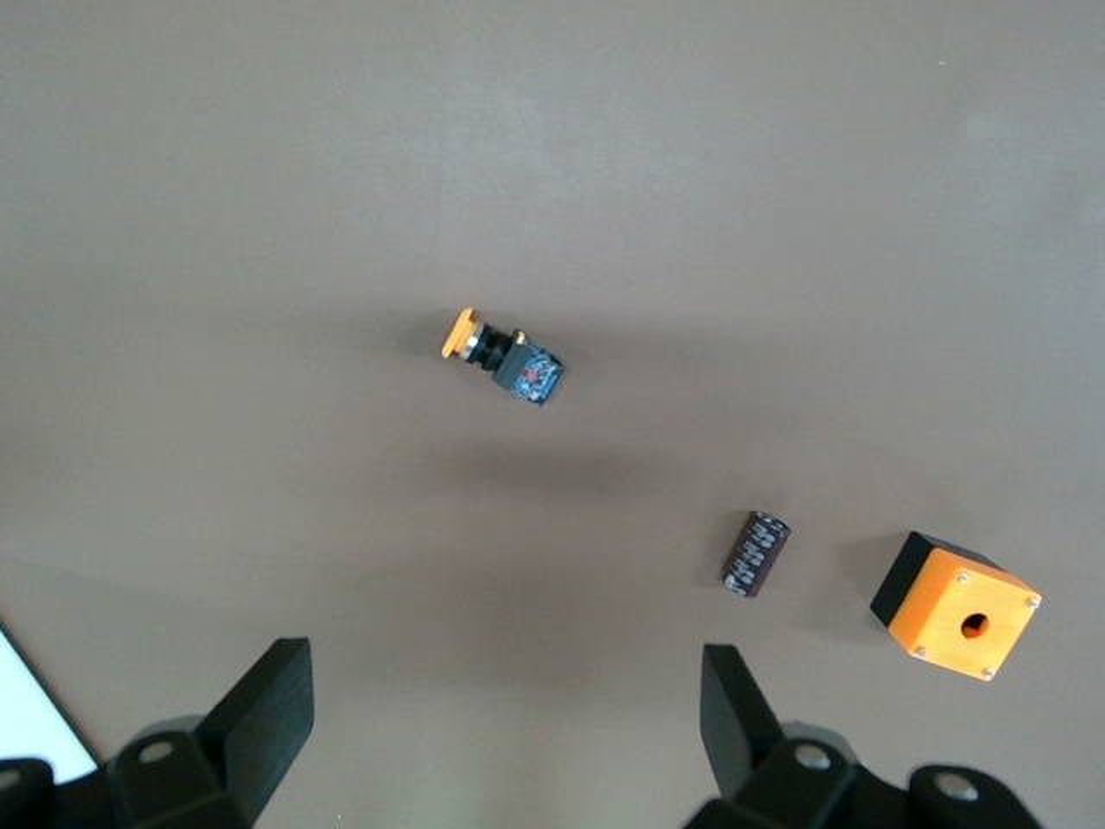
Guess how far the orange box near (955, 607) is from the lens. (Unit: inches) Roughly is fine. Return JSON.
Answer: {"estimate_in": 19}
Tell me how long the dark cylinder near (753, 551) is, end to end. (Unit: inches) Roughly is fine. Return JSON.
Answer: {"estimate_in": 3}
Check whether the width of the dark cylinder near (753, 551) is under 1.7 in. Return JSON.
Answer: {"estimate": true}
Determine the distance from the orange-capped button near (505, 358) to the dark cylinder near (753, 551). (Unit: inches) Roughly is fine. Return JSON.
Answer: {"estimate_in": 9}
